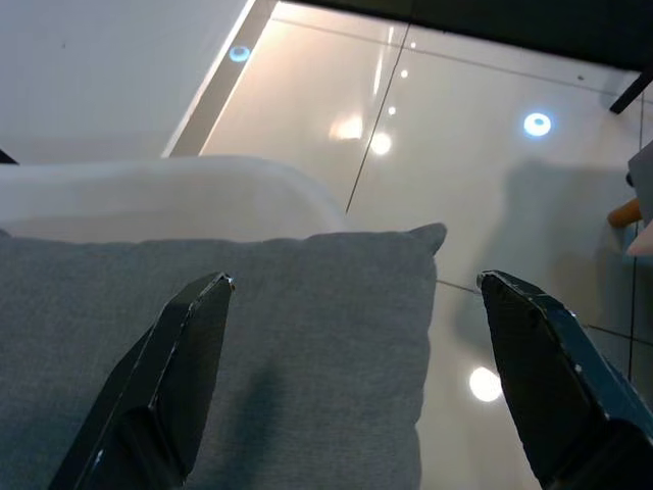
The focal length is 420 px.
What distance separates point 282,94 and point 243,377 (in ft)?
2.712

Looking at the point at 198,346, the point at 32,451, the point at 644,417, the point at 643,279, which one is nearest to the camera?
the point at 644,417

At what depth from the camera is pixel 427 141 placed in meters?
0.906

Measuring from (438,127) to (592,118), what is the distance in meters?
0.344

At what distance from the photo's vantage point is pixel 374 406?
0.251 metres

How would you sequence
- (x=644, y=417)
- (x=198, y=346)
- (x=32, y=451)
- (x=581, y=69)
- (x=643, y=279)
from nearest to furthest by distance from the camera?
(x=644, y=417) < (x=198, y=346) < (x=32, y=451) < (x=643, y=279) < (x=581, y=69)

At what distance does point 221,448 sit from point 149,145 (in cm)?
67.3

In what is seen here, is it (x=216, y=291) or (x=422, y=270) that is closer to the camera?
(x=216, y=291)

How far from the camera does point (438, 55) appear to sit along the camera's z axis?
98.0 cm

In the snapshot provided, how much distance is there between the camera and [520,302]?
8.9cm

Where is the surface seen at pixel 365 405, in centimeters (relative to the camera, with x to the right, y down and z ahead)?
(2.6, 9.8, 25.0)

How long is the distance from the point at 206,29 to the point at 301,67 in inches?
9.49

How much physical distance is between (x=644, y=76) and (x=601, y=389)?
1.036 meters

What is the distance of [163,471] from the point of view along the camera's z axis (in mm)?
74

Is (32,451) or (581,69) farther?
(581,69)

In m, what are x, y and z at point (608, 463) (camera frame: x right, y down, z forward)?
(0.045, 0.035, 0.064)

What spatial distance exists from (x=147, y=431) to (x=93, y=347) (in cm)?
23.8

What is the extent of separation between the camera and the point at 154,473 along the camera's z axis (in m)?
0.071

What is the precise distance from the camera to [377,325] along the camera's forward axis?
0.268m

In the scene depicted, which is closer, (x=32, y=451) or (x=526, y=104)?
(x=32, y=451)

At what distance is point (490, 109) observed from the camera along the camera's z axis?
925mm

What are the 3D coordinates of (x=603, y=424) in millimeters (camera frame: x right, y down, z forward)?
(43, 28, 63)

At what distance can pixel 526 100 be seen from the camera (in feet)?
3.049
